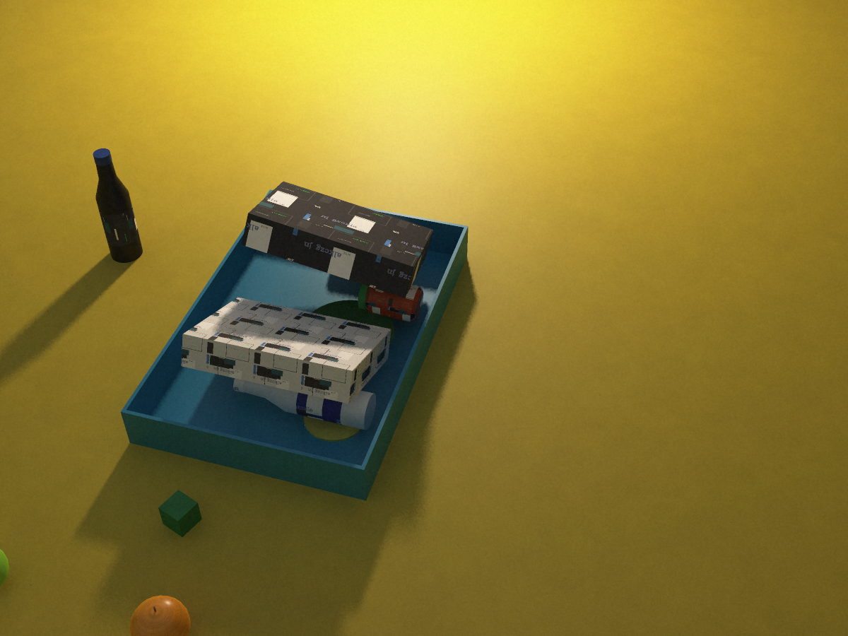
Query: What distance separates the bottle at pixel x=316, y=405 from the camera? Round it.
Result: Estimated at 5 feet.
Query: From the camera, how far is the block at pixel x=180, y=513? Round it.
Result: The camera is 5 feet from the block at pixel x=180, y=513.
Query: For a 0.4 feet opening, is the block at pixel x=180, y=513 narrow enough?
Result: yes
